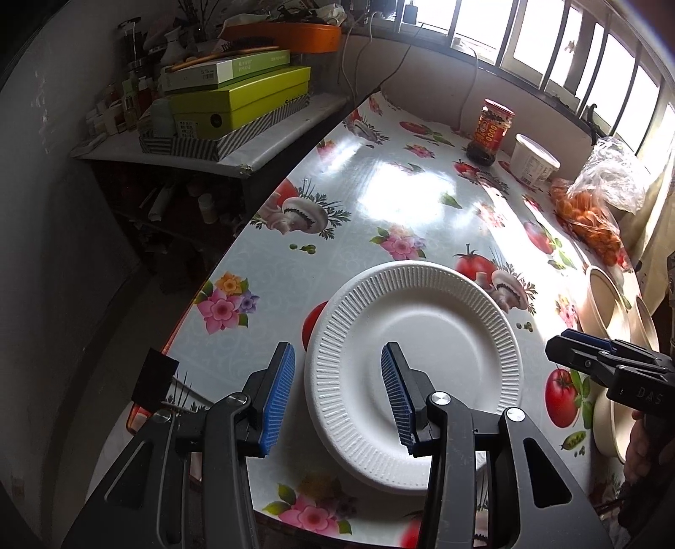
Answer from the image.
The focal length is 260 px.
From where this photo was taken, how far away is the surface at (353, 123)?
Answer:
approx. 15.7 in
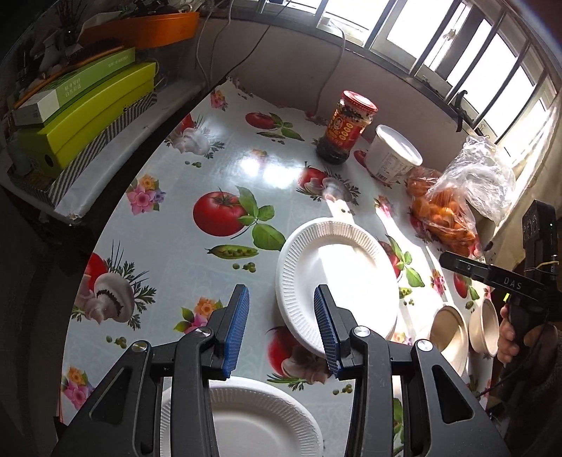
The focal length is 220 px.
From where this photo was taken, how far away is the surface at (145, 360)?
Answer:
approx. 2.3 in
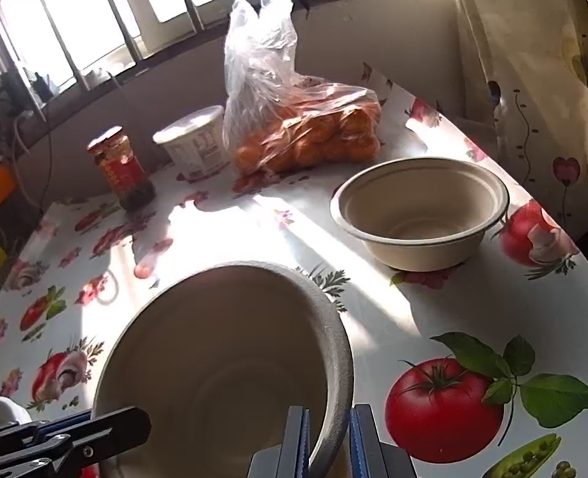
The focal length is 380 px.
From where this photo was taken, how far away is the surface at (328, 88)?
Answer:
approx. 19.1 in
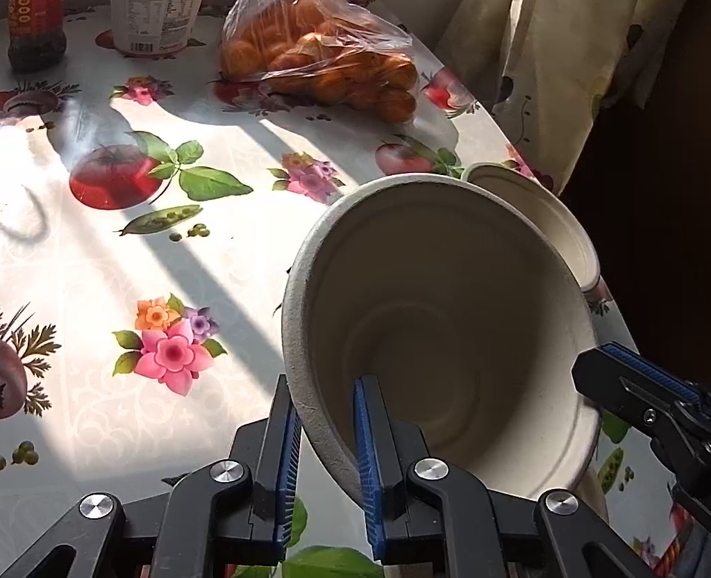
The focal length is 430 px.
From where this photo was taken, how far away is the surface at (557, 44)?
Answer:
approx. 18.3 in
